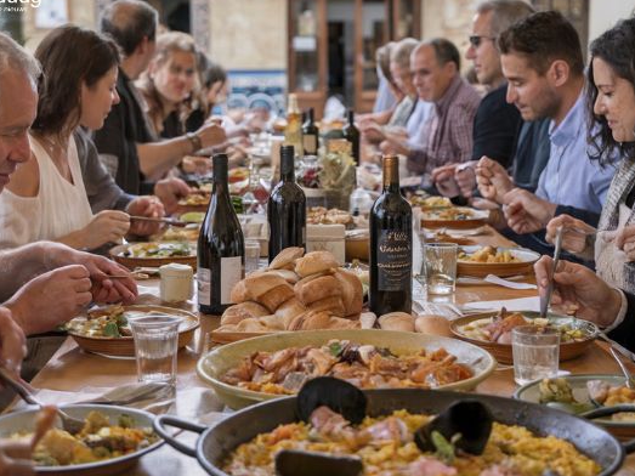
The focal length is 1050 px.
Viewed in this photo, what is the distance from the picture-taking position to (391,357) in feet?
6.34

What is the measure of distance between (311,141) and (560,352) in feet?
12.9

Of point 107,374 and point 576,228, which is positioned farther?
point 576,228

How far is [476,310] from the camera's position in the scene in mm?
2564

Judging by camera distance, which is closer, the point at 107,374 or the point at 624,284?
the point at 107,374

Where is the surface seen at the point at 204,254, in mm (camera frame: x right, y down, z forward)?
(-276, 40, 2579)

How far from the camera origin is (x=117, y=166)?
200 inches

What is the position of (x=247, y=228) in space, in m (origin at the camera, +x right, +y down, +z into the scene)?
(-0.23, -0.03, 3.39)

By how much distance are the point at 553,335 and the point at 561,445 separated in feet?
1.60

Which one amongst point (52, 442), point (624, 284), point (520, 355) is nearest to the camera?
point (52, 442)

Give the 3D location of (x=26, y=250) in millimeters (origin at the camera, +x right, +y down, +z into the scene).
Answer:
(-764, 33, 2758)

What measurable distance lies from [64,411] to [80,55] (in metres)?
2.46

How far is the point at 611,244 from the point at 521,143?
2.86 m

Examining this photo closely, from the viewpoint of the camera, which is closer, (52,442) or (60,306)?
(52,442)

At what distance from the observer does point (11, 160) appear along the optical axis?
2383 millimetres

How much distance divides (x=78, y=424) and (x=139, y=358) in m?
0.32

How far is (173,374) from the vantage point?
6.25 ft

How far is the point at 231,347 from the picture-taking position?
1934 millimetres

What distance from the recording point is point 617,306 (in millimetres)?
2332

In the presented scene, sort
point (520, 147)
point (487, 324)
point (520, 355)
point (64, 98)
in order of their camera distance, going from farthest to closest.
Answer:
1. point (520, 147)
2. point (64, 98)
3. point (487, 324)
4. point (520, 355)

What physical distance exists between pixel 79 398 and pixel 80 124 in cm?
236

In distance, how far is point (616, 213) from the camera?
10.3 ft

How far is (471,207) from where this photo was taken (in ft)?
16.0
